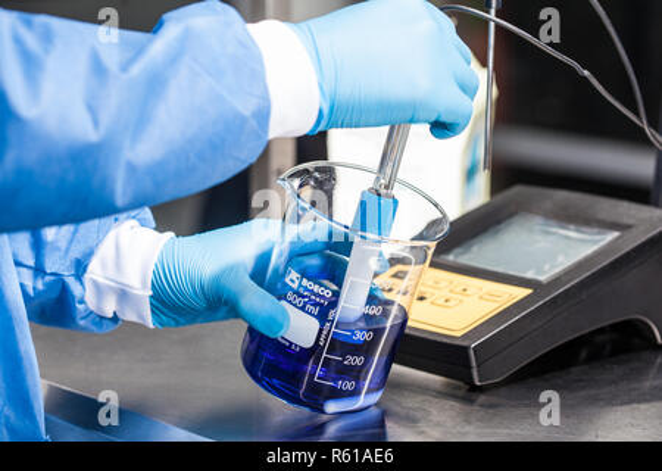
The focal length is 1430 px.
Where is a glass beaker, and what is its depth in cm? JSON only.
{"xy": [342, 286], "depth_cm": 73.9}
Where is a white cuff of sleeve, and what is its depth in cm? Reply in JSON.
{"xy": [287, 78], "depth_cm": 70.7}
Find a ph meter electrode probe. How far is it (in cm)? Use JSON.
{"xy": [372, 225], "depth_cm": 73.6}
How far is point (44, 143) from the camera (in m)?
0.66
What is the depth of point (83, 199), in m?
0.68
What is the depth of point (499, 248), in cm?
90.8
